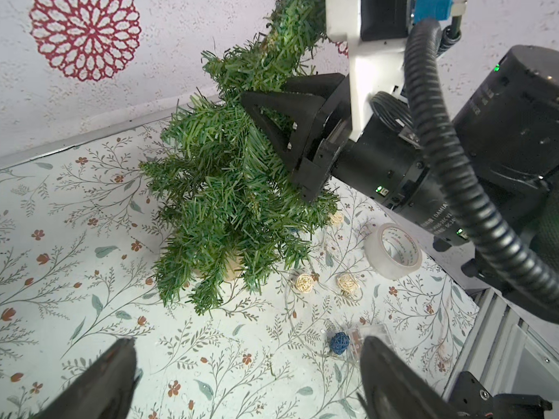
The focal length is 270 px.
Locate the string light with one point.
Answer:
(305, 282)

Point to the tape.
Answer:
(392, 251)

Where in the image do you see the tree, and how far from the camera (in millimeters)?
(220,192), 269 millimeters

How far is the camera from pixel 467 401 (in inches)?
19.04

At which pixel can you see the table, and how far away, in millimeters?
(10,272), 346 millimeters

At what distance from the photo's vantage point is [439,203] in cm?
19.2

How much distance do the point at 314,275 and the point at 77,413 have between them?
46.5 centimetres

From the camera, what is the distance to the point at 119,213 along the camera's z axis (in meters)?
0.438

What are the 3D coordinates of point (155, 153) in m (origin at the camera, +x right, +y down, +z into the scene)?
(-0.250, -0.104, 0.518)

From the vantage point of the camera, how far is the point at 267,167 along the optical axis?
26.1 cm

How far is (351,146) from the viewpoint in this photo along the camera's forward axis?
203mm

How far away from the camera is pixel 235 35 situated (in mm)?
574

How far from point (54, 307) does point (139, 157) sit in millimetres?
270

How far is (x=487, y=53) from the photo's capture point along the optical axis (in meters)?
0.489

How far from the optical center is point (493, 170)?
176 mm

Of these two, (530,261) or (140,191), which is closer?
(530,261)

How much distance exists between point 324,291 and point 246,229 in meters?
0.261

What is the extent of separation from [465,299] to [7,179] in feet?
2.836

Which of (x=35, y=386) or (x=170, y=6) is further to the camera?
(x=170, y=6)

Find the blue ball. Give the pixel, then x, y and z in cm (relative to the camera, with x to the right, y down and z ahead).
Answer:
(340, 343), at (9.1, 19.4, 44.4)

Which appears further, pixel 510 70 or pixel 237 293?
pixel 237 293

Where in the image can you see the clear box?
[373,331]

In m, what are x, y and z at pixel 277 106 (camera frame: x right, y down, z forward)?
(-0.003, -0.080, 0.221)
